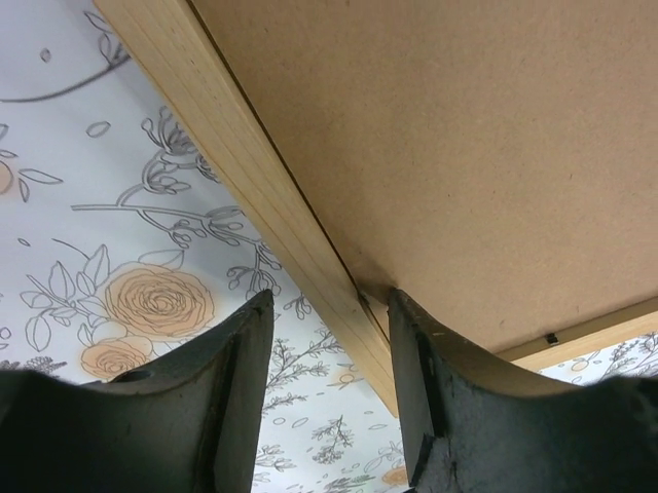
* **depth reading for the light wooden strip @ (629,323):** 167 mm
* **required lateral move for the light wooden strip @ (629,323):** right
